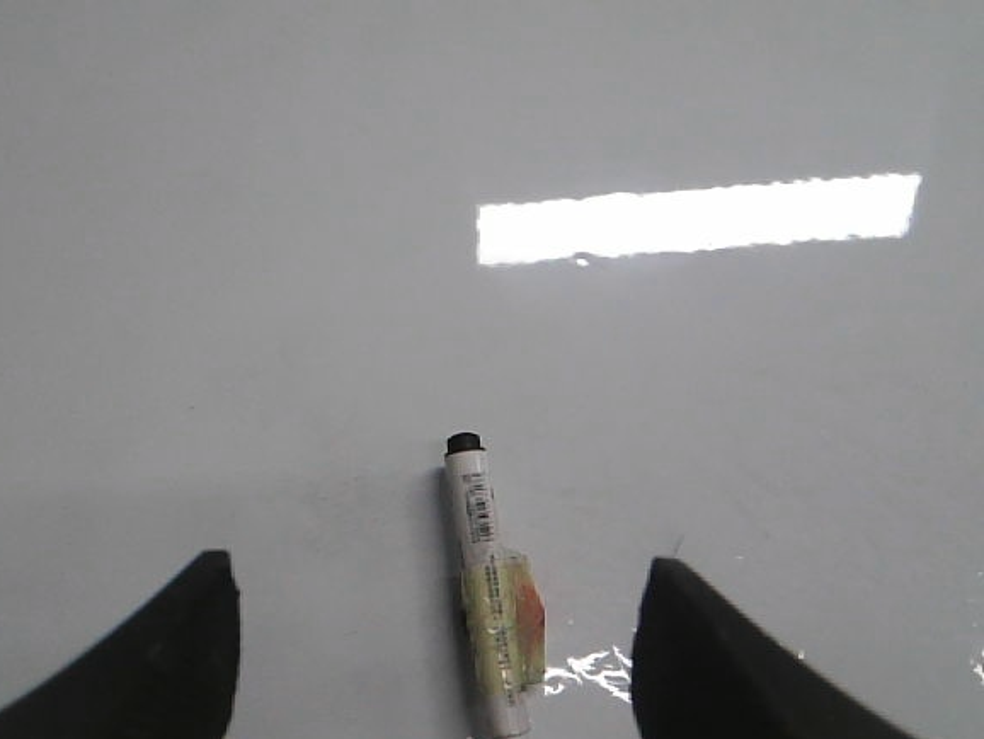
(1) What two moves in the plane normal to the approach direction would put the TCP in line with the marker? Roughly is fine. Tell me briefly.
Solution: About 3 cm right and 11 cm down.
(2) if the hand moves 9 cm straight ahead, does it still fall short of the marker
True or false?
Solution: true
